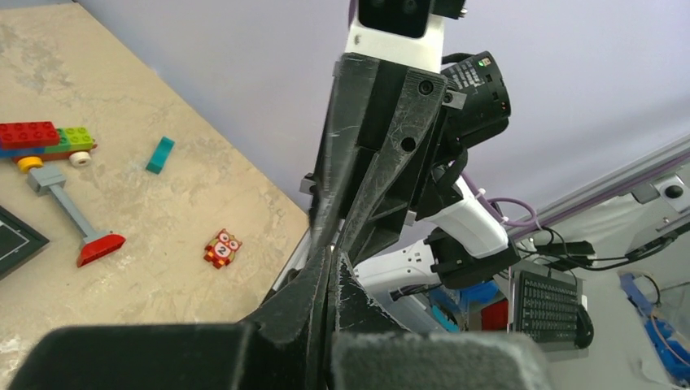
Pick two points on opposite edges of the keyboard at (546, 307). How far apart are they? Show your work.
Real size: about 12.9 cm
Endpoints: (543, 342), (549, 278)
Size in pixels = sqrt((549 - 543)^2 + (342 - 278)^2) = 64 px
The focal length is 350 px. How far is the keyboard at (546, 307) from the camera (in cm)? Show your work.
Distance = focal length * real size / size in pixels = 350 * 12.9 / 64 = 70.5 cm
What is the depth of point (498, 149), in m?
0.692
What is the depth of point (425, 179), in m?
0.225
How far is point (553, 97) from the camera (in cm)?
61.6
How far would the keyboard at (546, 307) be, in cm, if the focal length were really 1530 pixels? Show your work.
Distance = focal length * real size / size in pixels = 1530 * 12.9 / 64 = 308.4 cm
